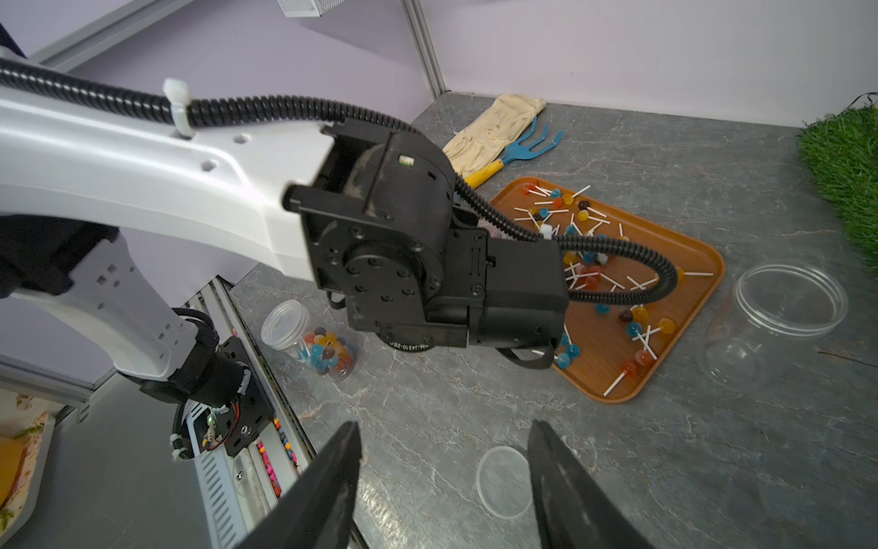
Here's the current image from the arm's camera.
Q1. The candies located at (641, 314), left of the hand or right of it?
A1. right

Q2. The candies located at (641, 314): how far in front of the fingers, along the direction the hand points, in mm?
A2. 218

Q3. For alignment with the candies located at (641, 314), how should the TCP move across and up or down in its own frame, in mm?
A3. 216 right / 106 down

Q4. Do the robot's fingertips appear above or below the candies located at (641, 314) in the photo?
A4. below

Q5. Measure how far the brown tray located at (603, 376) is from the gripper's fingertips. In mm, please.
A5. 287

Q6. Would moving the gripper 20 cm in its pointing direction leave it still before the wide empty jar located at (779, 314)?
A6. no

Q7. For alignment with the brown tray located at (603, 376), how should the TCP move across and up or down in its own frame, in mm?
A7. 167 right / 151 down

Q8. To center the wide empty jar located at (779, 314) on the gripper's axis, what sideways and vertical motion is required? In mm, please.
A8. 237 right / 37 down

